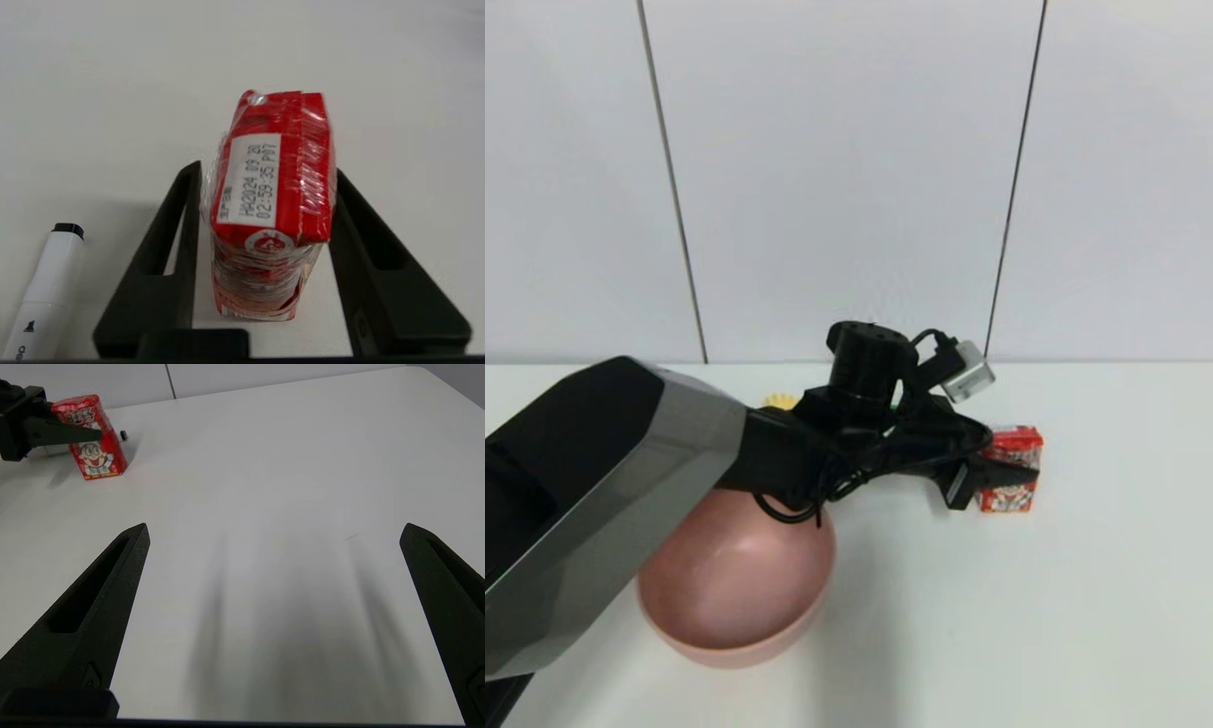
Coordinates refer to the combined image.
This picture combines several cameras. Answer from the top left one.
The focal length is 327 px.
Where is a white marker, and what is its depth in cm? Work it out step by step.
Pixel: (43, 298)
Endpoints: (27, 287), (72, 303)
Size in the image = sqrt((72 - 27)^2 + (303 - 287)^2) = 48 px
True size ≈ 1.9 cm
Distance = focal length * true size / size in the image = 327 * 1.9 / 48 = 12.9 cm
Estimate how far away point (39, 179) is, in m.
0.177
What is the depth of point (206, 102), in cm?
21.5
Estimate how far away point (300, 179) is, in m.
0.081
